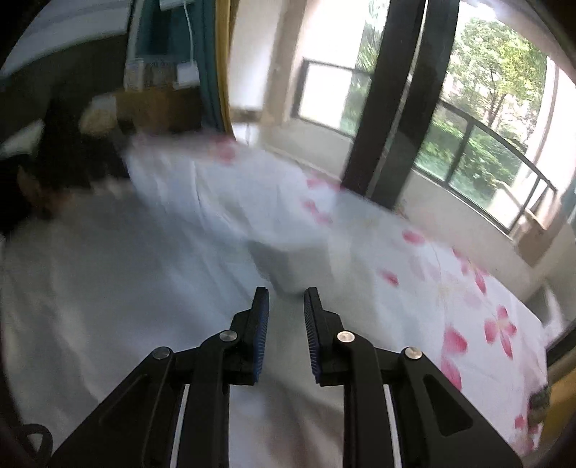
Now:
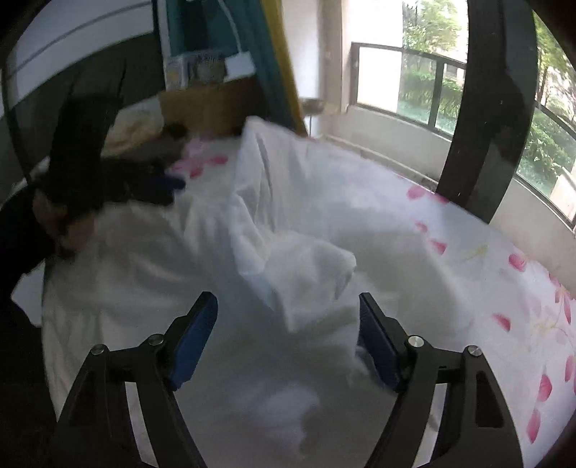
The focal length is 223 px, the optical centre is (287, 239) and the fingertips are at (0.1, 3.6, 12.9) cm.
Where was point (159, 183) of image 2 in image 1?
[120, 163]
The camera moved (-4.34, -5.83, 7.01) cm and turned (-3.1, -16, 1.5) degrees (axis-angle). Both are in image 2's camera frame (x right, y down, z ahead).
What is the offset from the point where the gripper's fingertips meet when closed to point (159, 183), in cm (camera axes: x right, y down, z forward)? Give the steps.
Match in image 1: (120, 163)
Lens distortion: too large to triangulate
Depth: about 19.7 cm
Right of the camera: about -13.2 cm
Down from the camera: about -5.8 cm
From the fingertips = (right, down, depth) - fingertips = (-13.2, -5.8, 19.7) - (0.1, 3.6, 12.9) = (-13.3, -9.4, 6.8) cm
Between the fingers? no
